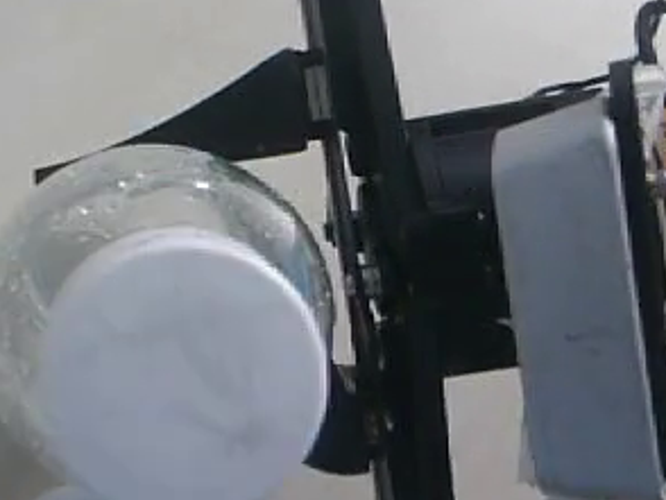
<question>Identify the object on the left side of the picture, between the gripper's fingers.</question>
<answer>It is a clear jar with a round white lid.</answer>
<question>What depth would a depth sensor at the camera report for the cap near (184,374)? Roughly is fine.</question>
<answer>That's 6 inches.</answer>
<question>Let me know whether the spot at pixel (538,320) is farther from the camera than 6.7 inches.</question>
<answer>Yep</answer>
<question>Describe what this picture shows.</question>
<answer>A black two-fingered gripper is positioned around a clear, rounded container with a white lid, against a pale background, with a grey casing and some wiring on the right.</answer>
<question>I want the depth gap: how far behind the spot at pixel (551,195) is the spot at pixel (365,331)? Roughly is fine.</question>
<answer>Roughly 3 inches farther from the camera.</answer>
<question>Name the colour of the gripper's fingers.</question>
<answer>The gripper's fingers are black.</answer>
